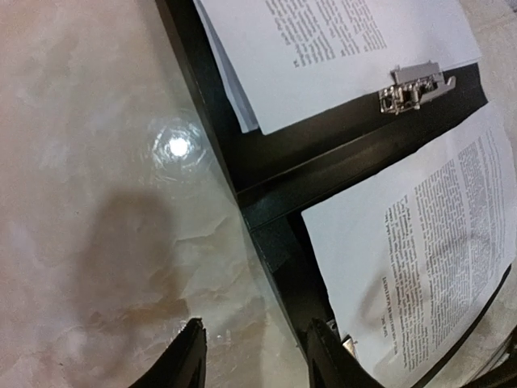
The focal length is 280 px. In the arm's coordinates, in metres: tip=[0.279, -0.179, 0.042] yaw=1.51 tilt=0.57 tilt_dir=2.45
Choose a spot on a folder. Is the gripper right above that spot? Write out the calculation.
Folder: at (323, 171)
Where the gripper would land: (230, 298)
Offset right in the picture ~ 0.049 m
Offset up in the picture ~ 0.064 m
Picture right, in the arm's axes = (cos(yaw), sin(yaw)) = (cos(1.51), sin(1.51)) = (0.061, 0.998)
Picture up, in the arm's axes = (-sin(yaw), cos(yaw)) = (-0.998, 0.061)
Move = offset right * picture right + offset up * picture up = 0.049 * (0.061, 0.998) + 0.064 * (-0.998, 0.061) = (-0.061, 0.053) m
Goal = tip + move = (0.279, -0.179) + (-0.061, 0.053) = (0.218, -0.126) m
Distance to move = sqrt((-0.061)**2 + 0.053**2) = 0.081 m
Lined up (within 0.02 m)? 0.081 >= 0.02, so no
